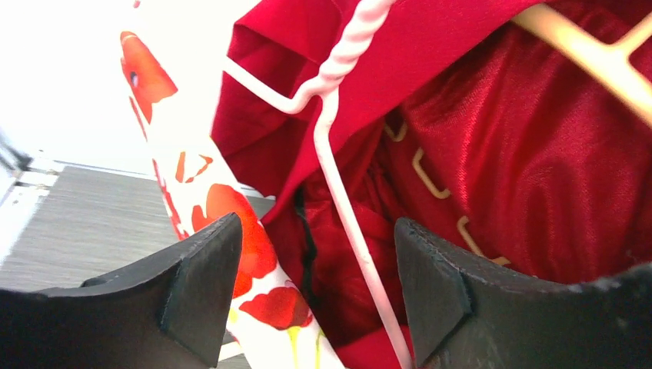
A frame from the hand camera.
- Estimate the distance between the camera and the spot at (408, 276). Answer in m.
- The distance from the camera to the spot at (408, 276) is 0.119 m.
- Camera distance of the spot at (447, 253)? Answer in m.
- The camera depth at the spot at (447, 253) is 0.092 m.
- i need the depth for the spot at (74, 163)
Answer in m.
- The camera depth at the spot at (74, 163) is 0.576 m.
